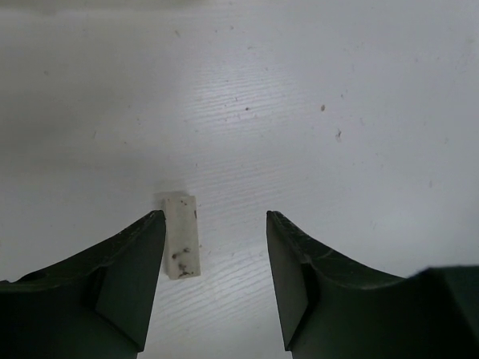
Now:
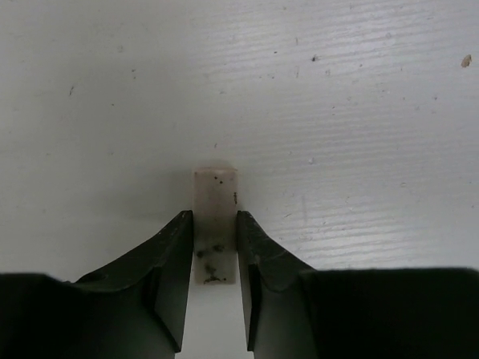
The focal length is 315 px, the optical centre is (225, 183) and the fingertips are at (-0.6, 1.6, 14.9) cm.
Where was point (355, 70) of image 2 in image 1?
[270, 114]
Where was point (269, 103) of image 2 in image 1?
[225, 136]
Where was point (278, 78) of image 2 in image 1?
[228, 121]
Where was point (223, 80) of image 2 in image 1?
[196, 123]
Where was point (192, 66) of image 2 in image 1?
[177, 115]
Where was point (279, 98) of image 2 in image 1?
[230, 133]
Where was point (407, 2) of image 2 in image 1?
[288, 78]
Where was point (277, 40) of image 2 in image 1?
[225, 98]
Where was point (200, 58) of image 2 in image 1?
[181, 110]
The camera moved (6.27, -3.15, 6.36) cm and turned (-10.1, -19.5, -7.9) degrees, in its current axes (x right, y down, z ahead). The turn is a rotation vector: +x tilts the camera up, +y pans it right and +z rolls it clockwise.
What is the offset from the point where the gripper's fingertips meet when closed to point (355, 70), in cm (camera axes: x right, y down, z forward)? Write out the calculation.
Match in image 1: (270, 114)
Lens distortion: small
With the camera's turn undone = (270, 114) rotated by (10.1, 19.5, 7.9) degrees = (412, 56)
Disparity in x = 412 − 355 = 57 px
Pixels from centre = 412 − 225 = 187 px
Depth = (focal length × move right − pixels from centre × move ahead) ÷ disparity = (315 × 6.27 − 187 × 6.36) ÷ 57 = (1975.05 − 1189.32) ÷ 57 = 785.73 ÷ 57 = 13.8 cm
Right of the camera = (x − centre x) × depth ÷ focal length = (355 − 225) × 13.8 ÷ 315 = 5.7 cm
Down from the camera = (y − centre y) × depth ÷ focal length = (70 − 183) × 13.8 ÷ 315 = -5.0 cm
Offset = (right, down, depth) − fingertips = (5.7, -5.0, 13.8) − (-0.6, 1.6, 14.9) = (6.3, -6.6, -1.1) cm
Between the fingers? no
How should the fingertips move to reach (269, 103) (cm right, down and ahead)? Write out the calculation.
Match in image 1: (225, 136)
Lens distortion: small
With the camera's turn undone = (225, 136) rotated by (10.1, 19.5, 7.9) degrees = (351, 80)
Disparity in x = 351 − 269 = 82 px
Pixels from centre = 351 − 225 = 126 px
Depth = (focal length × move right − pixels from centre × move ahead) ÷ disparity = (315 × 6.27 − 126 × 6.36) ÷ 82 = (1975.05 − 801.36) ÷ 82 = 1173.69 ÷ 82 = 14.3 cm
Right of the camera = (x − centre x) × depth ÷ focal length = (269 − 225) × 14.3 ÷ 315 = 2.0 cm
Down from the camera = (y − centre y) × depth ÷ focal length = (103 − 183) × 14.3 ÷ 315 = -3.6 cm
Offset = (right, down, depth) − fingertips = (2.0, -3.6, 14.3) − (-0.6, 1.6, 14.9) = (2.6, -5.2, -0.6) cm
Between the fingers? no
